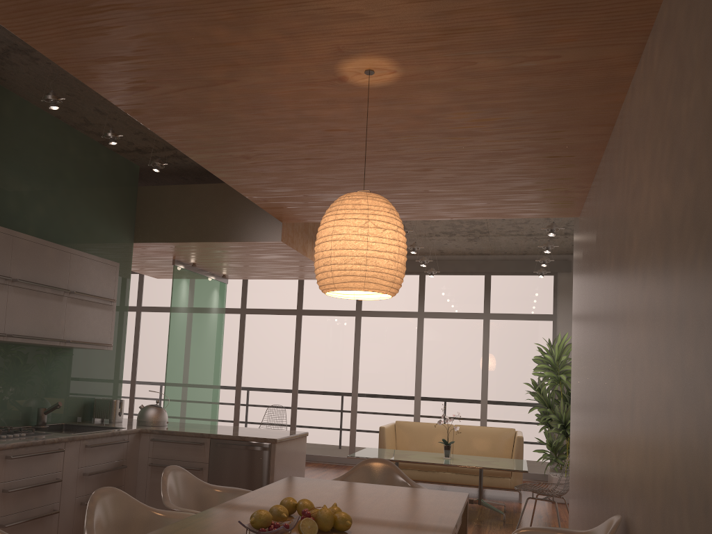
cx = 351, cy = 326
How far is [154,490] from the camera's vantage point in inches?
196

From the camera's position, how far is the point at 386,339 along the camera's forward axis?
9.83 metres

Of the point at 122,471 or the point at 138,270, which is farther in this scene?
the point at 138,270

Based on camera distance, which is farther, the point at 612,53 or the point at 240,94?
the point at 240,94

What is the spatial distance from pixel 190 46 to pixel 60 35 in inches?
21.4

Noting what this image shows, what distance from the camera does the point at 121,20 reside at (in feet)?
8.16

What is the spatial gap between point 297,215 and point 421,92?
2535 millimetres

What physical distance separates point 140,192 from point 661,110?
16.7 feet

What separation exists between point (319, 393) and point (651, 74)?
8.12 meters

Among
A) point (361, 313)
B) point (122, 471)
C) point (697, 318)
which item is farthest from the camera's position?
point (361, 313)

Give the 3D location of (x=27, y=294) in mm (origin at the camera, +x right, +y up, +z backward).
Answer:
(-2254, 224, -4268)

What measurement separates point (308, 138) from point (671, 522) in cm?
274

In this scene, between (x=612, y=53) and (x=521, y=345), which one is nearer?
(x=612, y=53)

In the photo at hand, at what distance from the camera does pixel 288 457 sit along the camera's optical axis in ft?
16.5

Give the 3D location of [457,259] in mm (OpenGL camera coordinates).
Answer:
(1675, 1054, -9666)

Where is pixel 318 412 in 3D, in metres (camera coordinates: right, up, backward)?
(-0.53, -1.40, -10.00)

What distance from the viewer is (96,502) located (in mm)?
2609

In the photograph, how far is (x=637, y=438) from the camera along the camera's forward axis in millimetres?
2433

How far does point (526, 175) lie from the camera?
4.08 meters

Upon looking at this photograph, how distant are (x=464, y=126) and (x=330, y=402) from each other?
708 centimetres

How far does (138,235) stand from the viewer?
6.06m

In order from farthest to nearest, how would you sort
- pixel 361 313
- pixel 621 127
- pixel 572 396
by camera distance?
pixel 361 313 → pixel 572 396 → pixel 621 127

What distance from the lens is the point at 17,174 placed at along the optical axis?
464 centimetres
